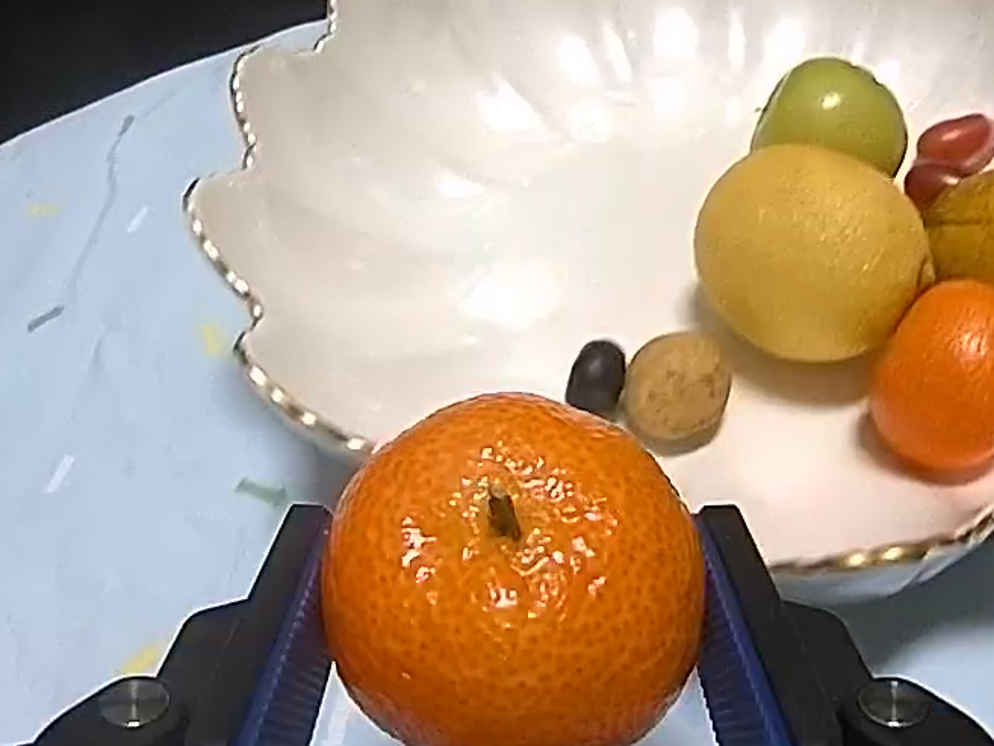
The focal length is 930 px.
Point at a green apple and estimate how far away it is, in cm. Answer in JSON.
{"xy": [828, 99], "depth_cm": 24.8}
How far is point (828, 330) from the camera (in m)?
0.21
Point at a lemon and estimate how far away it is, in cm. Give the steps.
Location: (811, 250)
Edge pixels: (748, 339), (865, 164)
Size in pixels = √((865 - 748)² + (339 - 164)²) = 211 px
Physical size ≈ 5.1 cm
Depth = focal length × physical size / size in pixels = 930 × 5.1 / 211 = 22.5 cm
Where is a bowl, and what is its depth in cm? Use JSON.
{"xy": [466, 188], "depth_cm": 30.4}
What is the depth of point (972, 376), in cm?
18.4
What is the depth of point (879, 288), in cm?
20.2
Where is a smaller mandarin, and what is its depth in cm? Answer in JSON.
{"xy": [962, 359], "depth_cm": 18.5}
